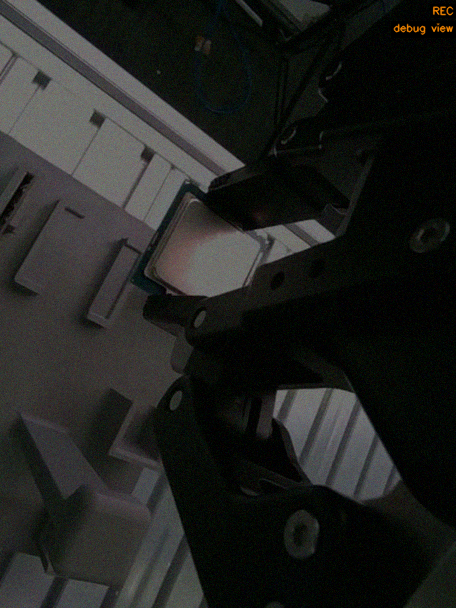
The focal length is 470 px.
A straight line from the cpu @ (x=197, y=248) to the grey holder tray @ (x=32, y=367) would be 0.18 m long.
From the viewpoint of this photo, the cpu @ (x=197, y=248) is 0.15 m away.
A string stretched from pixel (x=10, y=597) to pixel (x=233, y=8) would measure 1.41 m.
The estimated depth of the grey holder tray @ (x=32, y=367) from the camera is 0.28 m.
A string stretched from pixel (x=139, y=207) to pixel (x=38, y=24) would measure 0.13 m.
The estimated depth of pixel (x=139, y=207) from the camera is 0.32 m.
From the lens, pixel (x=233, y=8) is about 1.27 m away.
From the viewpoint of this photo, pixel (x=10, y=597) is 0.29 m away.
